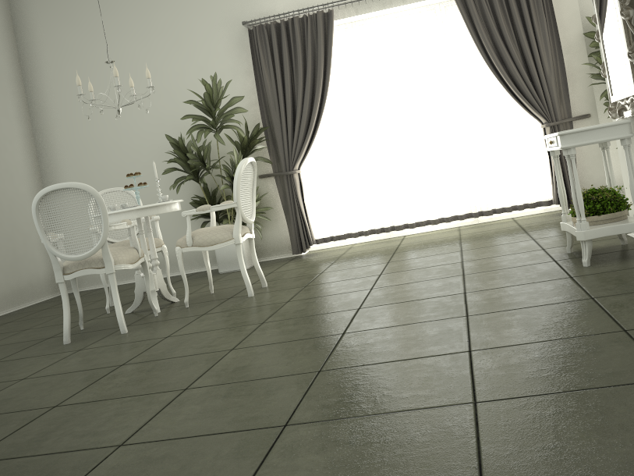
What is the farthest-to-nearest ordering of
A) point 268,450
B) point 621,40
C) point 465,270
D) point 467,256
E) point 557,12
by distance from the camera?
point 557,12 > point 467,256 > point 465,270 > point 621,40 > point 268,450

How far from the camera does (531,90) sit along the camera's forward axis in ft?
22.5

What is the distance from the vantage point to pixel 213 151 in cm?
790

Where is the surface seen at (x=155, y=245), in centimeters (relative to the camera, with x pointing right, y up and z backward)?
(-139, -6, -601)

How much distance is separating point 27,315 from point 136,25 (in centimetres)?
346

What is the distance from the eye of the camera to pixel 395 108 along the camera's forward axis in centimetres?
735

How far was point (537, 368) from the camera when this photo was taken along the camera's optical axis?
7.78 feet

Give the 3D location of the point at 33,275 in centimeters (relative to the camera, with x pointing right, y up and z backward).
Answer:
(-322, -42, -796)

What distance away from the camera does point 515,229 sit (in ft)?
21.1

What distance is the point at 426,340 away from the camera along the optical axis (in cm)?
303

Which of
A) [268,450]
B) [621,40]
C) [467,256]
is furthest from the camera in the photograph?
[467,256]

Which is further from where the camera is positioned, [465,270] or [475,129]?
[475,129]

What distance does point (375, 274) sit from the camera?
5.27m

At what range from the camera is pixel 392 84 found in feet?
24.1

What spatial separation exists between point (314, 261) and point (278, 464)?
4.92m

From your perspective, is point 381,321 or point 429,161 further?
point 429,161

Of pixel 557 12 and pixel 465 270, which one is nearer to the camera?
pixel 465 270

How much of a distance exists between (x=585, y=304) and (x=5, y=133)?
683cm

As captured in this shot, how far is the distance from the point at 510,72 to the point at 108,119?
4.62 meters

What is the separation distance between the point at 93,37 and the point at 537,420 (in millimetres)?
7484

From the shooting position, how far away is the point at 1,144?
7.72 m

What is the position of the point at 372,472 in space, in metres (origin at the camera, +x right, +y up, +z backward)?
(0.14, -0.60, -1.81)

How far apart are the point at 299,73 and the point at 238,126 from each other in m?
0.99
